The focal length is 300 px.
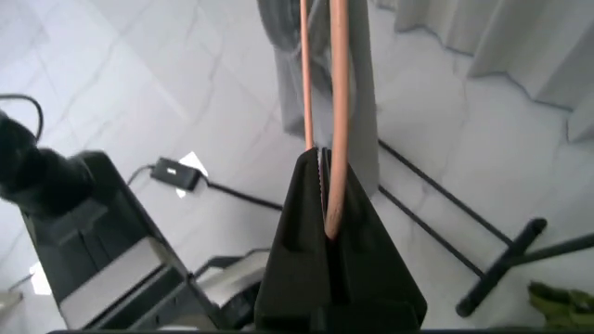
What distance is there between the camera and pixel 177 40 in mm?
1668

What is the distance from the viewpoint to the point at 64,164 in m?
0.434

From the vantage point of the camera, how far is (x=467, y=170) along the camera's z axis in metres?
1.079

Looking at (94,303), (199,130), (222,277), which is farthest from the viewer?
(199,130)

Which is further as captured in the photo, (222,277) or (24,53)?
(24,53)

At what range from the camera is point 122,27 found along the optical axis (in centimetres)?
179.1

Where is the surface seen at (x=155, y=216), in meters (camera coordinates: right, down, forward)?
(-0.569, 0.207, 1.220)

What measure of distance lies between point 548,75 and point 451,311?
86.7 cm

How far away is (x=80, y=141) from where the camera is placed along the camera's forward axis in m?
1.456

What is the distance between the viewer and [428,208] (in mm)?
1050

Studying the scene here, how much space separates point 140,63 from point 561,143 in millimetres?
1944

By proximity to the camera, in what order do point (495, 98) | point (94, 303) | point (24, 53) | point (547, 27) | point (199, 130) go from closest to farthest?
point (94, 303), point (547, 27), point (495, 98), point (199, 130), point (24, 53)

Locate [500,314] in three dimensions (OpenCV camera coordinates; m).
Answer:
(0.617, 0.446, 0.879)

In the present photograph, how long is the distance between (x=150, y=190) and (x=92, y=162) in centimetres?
84.4

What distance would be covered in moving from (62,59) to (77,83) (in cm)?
26.3

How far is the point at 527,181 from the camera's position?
1.021 m

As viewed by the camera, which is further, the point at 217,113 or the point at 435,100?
the point at 217,113

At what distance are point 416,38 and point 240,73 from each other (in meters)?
0.849

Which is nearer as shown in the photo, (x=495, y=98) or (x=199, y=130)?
(x=495, y=98)

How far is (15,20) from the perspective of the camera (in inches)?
78.73

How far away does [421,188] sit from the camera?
108.2 cm

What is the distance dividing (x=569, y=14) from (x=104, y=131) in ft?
6.151

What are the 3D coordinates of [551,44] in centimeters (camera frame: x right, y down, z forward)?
(85.4, -40.5, 97.8)
